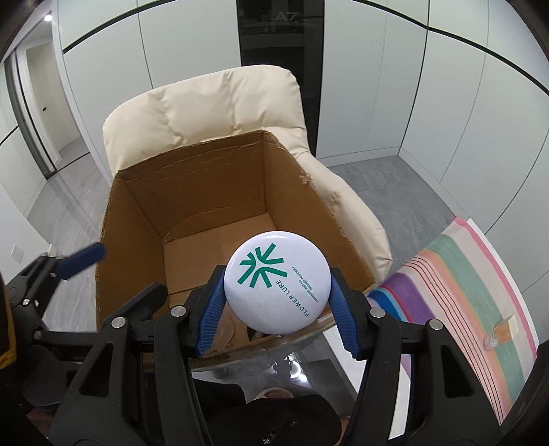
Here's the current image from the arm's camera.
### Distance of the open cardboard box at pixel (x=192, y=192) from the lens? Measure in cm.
~38.2 cm

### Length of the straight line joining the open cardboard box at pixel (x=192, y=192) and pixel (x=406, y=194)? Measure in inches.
~47.1 in

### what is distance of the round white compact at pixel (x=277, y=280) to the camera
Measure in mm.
~101 mm

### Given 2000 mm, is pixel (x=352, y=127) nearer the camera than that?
Yes

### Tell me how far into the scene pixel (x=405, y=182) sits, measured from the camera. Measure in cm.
~117.4 cm

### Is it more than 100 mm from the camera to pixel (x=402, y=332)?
No

